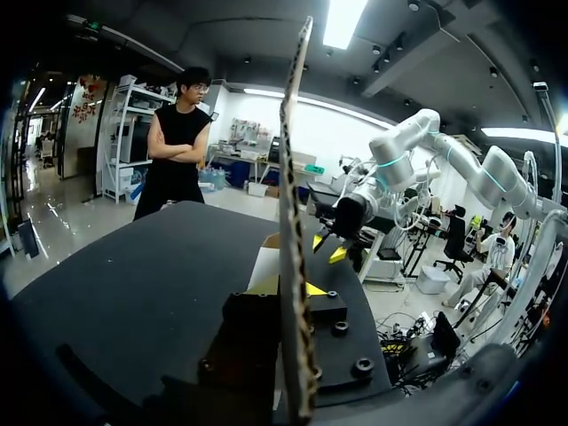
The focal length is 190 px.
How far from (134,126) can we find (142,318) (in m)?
3.005

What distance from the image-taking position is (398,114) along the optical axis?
3.817 metres

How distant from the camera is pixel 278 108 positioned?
442.3 cm

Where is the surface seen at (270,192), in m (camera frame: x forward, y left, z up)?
(4.224, 0.346, 0.369)

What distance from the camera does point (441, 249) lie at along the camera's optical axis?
3303mm

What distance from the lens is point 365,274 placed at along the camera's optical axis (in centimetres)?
150.2

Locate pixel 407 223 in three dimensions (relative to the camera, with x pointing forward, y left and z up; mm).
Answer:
(1700, -1308, -158)

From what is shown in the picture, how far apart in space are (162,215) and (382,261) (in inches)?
69.08

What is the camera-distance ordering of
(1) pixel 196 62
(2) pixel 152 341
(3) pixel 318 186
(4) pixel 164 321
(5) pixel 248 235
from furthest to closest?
(1) pixel 196 62 > (3) pixel 318 186 > (5) pixel 248 235 > (4) pixel 164 321 > (2) pixel 152 341

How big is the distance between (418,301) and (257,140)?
15.491 ft

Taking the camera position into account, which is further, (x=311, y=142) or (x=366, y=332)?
(x=311, y=142)

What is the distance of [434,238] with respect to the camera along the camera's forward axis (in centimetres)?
414.7

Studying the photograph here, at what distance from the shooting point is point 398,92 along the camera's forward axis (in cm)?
334.3

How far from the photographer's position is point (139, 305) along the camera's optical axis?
20.9cm

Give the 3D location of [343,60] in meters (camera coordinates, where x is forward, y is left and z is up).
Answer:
(2.812, -1.170, 3.011)

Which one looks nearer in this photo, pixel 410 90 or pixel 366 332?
pixel 366 332

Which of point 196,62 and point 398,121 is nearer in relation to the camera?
point 196,62

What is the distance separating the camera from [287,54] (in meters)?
3.091

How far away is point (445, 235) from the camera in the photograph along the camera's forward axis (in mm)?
4119

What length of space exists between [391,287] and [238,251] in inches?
73.54

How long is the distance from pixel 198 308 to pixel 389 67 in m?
3.630

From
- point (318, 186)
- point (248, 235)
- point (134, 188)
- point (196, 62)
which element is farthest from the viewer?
point (196, 62)

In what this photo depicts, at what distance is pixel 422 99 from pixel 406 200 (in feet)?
11.376
